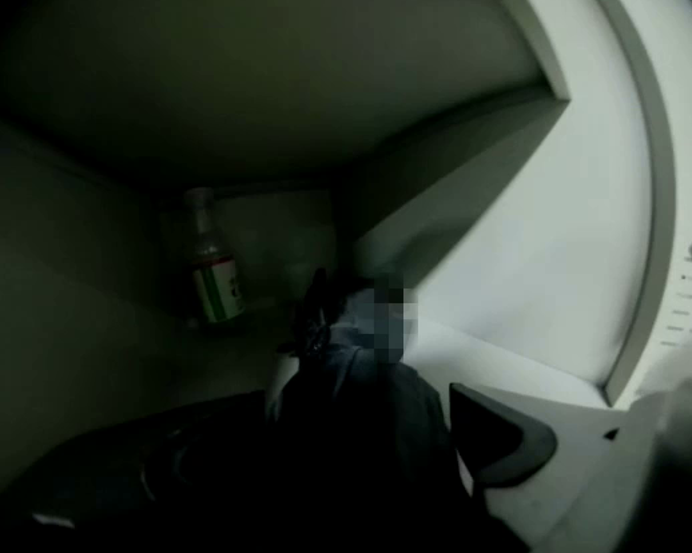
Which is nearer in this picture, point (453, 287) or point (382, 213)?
point (453, 287)

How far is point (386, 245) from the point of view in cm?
26.6

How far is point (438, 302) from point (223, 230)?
1.014ft

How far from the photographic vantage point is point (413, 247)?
0.23 m

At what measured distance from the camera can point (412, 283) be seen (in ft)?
0.80

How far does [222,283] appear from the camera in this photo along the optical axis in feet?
0.79

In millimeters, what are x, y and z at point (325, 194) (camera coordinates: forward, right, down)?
(349, -38, -148)

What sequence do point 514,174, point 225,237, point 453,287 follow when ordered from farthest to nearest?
point 225,237
point 453,287
point 514,174

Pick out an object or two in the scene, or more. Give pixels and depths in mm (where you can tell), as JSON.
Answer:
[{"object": "green-label bottle", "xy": [210, 271], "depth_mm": 231}, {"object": "umbrella", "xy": [365, 373]}]

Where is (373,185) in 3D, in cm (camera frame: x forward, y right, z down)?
(25.5, 3.6, -12.2)

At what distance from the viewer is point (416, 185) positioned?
196 mm

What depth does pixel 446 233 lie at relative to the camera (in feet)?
0.59

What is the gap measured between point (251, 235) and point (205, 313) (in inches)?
5.29

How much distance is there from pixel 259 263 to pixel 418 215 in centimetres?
24.6

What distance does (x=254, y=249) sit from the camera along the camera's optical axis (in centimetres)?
30.5

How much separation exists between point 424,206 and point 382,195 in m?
0.07

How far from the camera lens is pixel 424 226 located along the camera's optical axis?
0.20 m

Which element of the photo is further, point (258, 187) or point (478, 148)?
point (258, 187)
